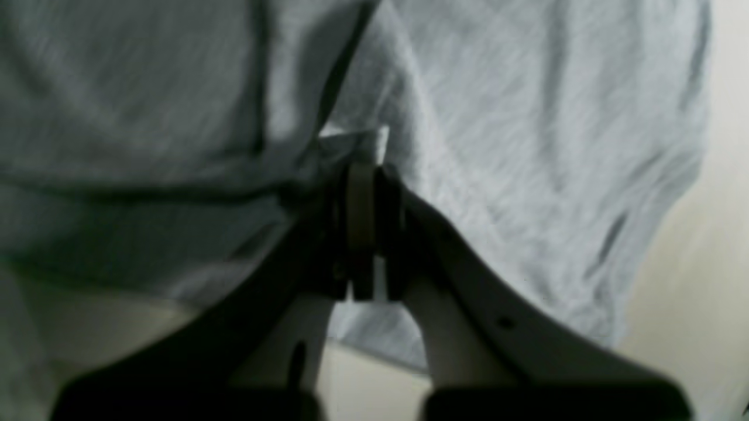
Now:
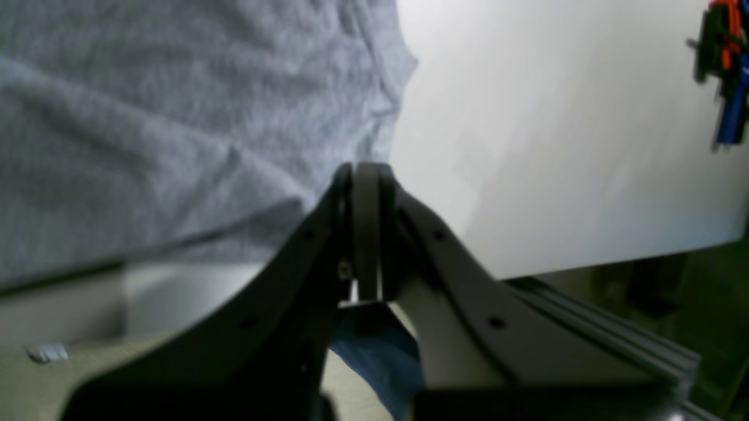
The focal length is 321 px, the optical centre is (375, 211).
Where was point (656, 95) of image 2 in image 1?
out of view
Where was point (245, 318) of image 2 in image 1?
on the gripper
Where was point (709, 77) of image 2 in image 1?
out of view
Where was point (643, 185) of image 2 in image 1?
out of view
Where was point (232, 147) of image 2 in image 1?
hidden
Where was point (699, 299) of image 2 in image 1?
out of view
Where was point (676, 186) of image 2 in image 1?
out of view
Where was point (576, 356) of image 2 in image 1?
on the gripper
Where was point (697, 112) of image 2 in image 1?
out of view
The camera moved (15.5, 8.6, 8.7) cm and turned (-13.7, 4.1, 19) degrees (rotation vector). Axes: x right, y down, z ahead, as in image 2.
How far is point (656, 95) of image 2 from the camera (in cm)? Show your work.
Match in image 1: out of view, so can't triangulate
Depth ≈ 31.9 cm
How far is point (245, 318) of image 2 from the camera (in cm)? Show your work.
Match in image 1: it moves with the camera, so can't triangulate
Depth ≈ 5.8 cm
